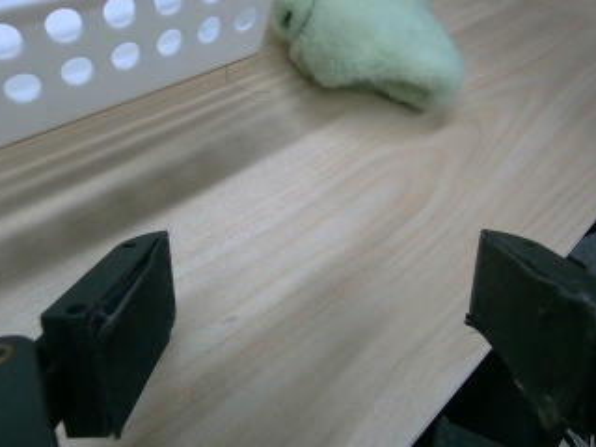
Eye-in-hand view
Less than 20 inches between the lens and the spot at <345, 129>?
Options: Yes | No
Yes
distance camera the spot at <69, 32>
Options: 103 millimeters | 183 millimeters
103 millimeters
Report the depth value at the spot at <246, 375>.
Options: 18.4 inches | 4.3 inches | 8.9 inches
4.3 inches
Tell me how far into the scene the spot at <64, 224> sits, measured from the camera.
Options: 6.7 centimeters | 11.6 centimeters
11.6 centimeters
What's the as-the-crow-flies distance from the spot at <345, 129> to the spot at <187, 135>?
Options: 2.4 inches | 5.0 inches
2.4 inches
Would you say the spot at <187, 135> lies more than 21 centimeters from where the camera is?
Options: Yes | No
No
